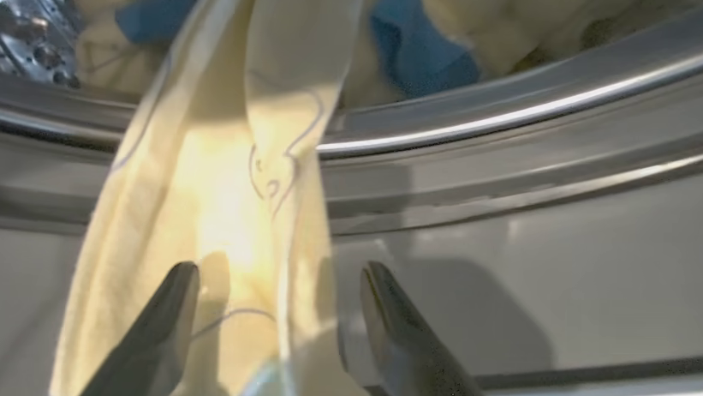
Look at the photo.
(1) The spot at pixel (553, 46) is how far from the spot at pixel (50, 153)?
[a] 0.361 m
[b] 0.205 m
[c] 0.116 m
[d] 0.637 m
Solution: b
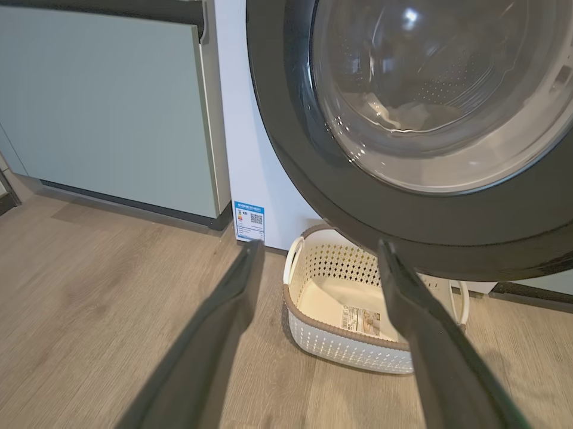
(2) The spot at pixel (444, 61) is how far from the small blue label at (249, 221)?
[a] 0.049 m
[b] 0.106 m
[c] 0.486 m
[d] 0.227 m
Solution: c
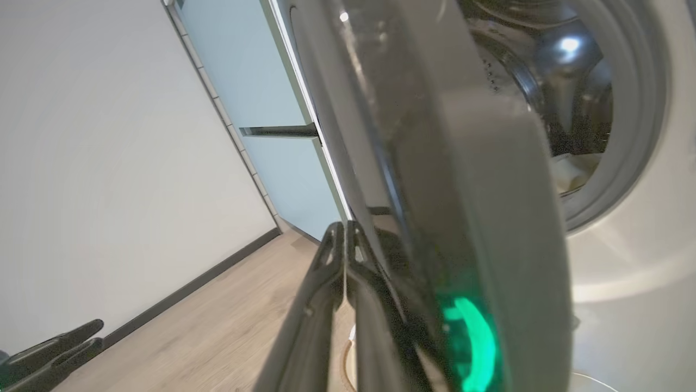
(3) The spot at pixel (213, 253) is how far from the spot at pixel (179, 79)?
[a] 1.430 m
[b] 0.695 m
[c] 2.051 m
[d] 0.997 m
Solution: b
